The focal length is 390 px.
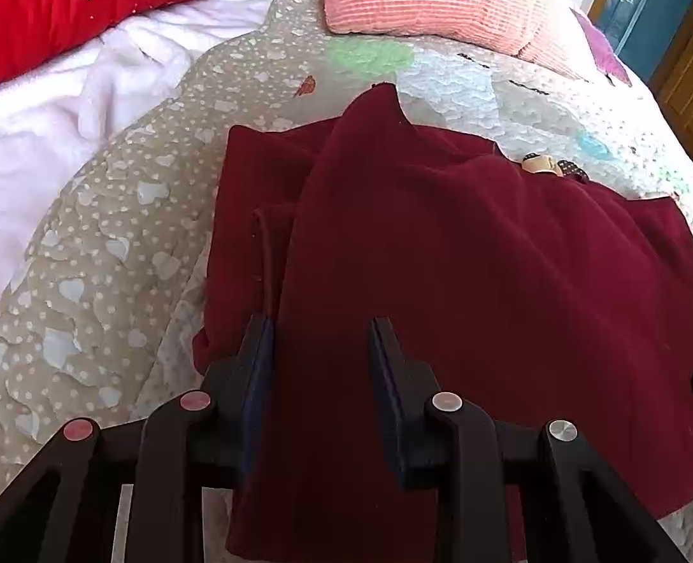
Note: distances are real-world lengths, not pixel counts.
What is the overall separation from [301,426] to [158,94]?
244 millimetres

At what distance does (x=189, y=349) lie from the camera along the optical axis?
0.513ft

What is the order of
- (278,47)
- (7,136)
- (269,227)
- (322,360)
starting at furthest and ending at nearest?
(278,47), (7,136), (269,227), (322,360)

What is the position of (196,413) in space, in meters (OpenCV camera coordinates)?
(-0.030, 0.028, 0.073)

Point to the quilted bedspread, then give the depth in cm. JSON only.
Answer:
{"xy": [80, 265], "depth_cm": 15.4}

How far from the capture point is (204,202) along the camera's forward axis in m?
0.197

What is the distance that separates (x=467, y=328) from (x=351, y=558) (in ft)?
0.321

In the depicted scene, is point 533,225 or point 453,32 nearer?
point 533,225

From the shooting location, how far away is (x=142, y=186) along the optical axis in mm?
188

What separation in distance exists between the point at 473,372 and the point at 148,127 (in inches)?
9.03

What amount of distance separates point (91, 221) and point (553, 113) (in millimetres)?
425

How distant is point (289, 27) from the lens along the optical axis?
12.87 inches

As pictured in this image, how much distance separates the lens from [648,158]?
0.374 metres

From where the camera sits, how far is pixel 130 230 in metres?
0.173

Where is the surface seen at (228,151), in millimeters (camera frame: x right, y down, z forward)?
(-63, -69, 194)

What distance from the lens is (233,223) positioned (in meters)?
0.169

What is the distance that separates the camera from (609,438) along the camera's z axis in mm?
141

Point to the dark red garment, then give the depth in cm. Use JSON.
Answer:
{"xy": [482, 279], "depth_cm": 16.3}

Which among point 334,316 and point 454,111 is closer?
point 334,316
